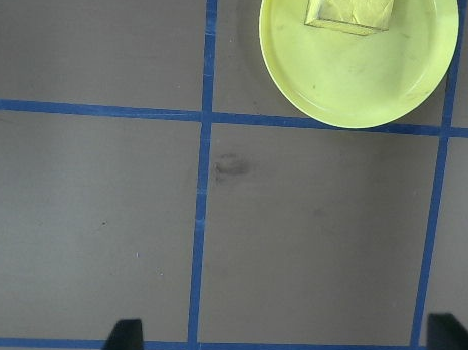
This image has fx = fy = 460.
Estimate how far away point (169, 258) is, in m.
0.463
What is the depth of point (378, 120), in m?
0.439
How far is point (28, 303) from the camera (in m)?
0.460
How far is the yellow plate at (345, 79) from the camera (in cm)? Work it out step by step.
True size ≈ 18.4 cm
Opposite edges: (259, 23), (457, 23)
Size in pixels = 457 - 259 = 198 px
Distance = focal length * true size / size in pixels = 460 * 18.4 / 198 = 42.7 cm
